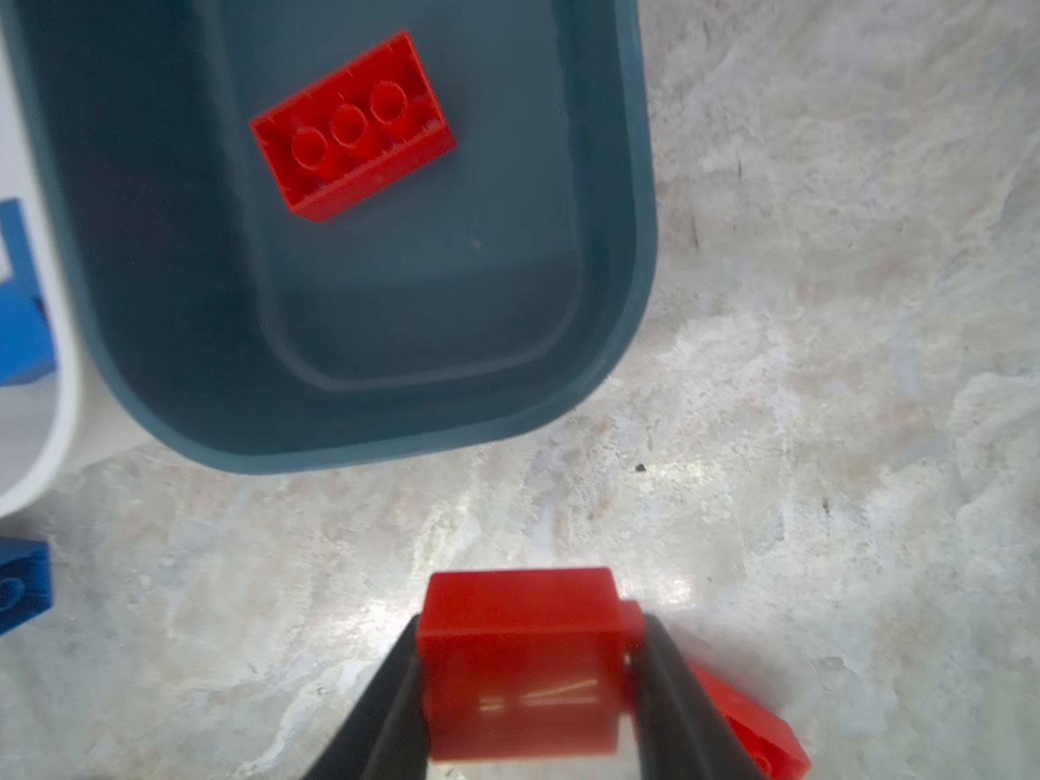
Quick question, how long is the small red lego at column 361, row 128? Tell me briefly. Probably 0.064 metres.
